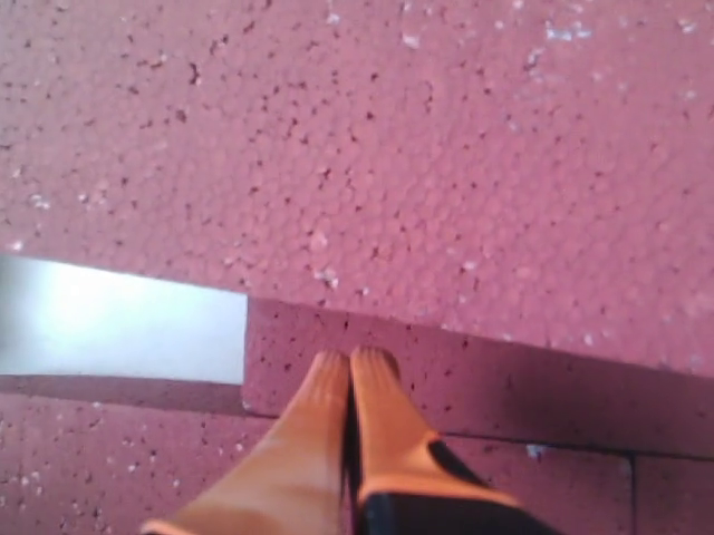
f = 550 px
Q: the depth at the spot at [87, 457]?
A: 17.8cm
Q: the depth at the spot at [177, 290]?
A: 22.9cm
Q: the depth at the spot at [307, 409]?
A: 8.9cm
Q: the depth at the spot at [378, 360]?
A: 10.8cm
